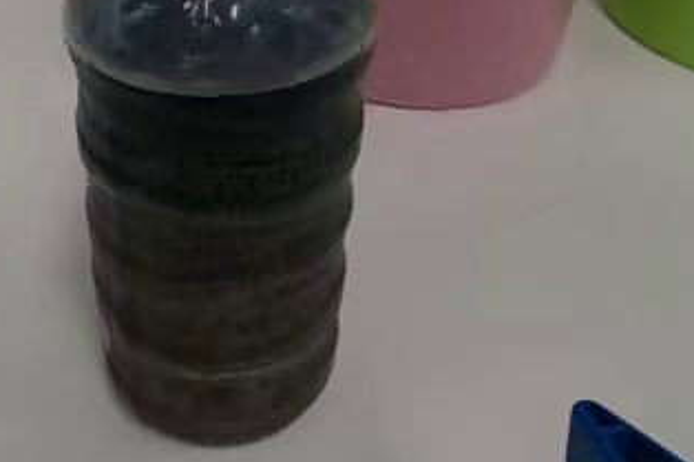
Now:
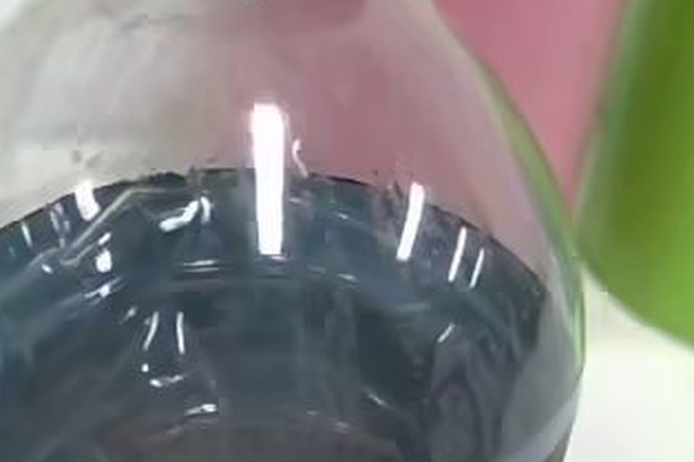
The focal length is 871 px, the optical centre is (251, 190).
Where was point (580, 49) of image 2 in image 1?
out of view
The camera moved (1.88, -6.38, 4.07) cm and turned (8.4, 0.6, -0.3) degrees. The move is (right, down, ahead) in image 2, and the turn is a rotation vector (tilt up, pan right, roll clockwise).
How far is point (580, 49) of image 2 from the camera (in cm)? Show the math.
Same point in image 1: out of view, so can't triangulate
Depth ≈ 27.2 cm
